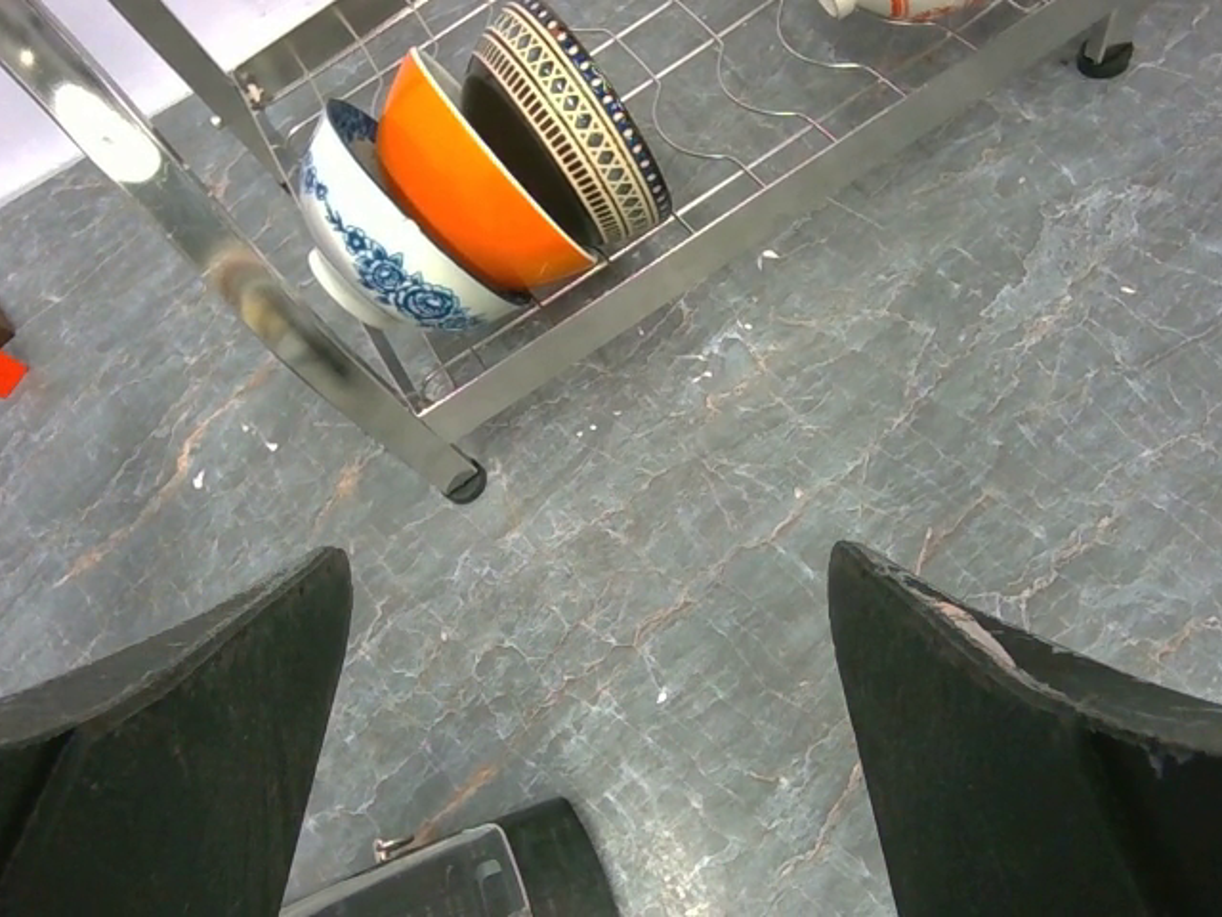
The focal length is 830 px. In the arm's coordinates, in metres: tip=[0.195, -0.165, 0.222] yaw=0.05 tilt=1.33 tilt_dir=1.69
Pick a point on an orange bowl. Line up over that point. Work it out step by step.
Orange bowl: at (474, 209)
Spot straight below the gripper: (731, 720)
Gap right in the picture ≈ -0.070 m
Gap up in the picture ≈ 0.179 m
Picture right, in the arm's axes = (cos(yaw), sin(yaw)) = (cos(0.05), sin(0.05)) = (0.999, 0.050)
Picture up, in the arm's axes = (-sin(yaw), cos(yaw)) = (-0.050, 0.999)
Move = gap right · picture right + gap up · picture up = -0.070 · (0.999, 0.050) + 0.179 · (-0.050, 0.999) = (-0.079, 0.175) m
New position = tip + move = (0.195, -0.165) + (-0.079, 0.175) = (0.116, 0.010) m
Distance to move = √((-0.079)² + 0.175²) = 0.192 m
Lined up already (within 0.02 m)? 0.192 ≥ 0.02, so no
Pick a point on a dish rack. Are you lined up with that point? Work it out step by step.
Dish rack: at (778, 94)
Spot straight below the gripper: (731, 720)
Gap right in the picture ≈ 0.053 m
Gap up in the picture ≈ 0.327 m
Picture right, in the arm's axes = (cos(yaw), sin(yaw)) = (cos(0.05), sin(0.05)) = (0.999, 0.050)
Picture up, in the arm's axes = (-sin(yaw), cos(yaw)) = (-0.050, 0.999)
Move = gap right · picture right + gap up · picture up = 0.053 · (0.999, 0.050) + 0.327 · (-0.050, 0.999) = (0.037, 0.329) m
New position = tip + move = (0.195, -0.165) + (0.037, 0.329) = (0.232, 0.164) m
Distance to move = √(0.037² + 0.329²) = 0.331 m
Lined up (within 0.02 m)? 0.331 ≥ 0.02, so no
